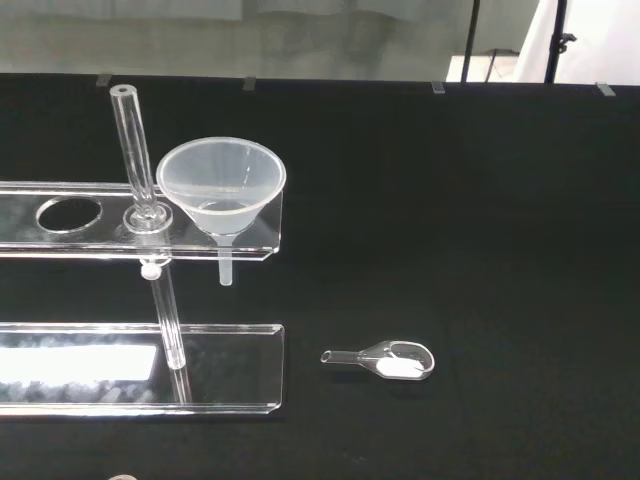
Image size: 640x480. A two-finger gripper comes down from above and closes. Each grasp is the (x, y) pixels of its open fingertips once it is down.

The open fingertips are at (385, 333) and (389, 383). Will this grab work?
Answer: Yes

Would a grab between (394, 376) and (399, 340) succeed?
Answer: Yes

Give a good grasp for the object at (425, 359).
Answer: [[354, 353], [439, 362]]

